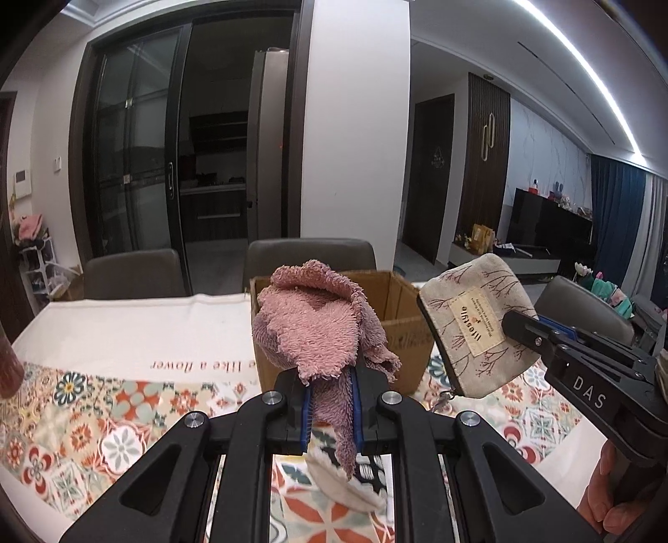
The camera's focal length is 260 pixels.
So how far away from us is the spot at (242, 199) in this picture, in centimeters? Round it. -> The camera is 302 cm from the spot at (242, 199).
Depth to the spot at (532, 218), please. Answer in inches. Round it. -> Roughly 95 in.
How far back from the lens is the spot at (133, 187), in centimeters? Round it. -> Estimated at 115 cm.
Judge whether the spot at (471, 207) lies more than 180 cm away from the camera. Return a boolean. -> true
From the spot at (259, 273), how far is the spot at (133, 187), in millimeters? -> ~1264 mm
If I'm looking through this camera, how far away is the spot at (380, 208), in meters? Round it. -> Roughly 1.44 m.
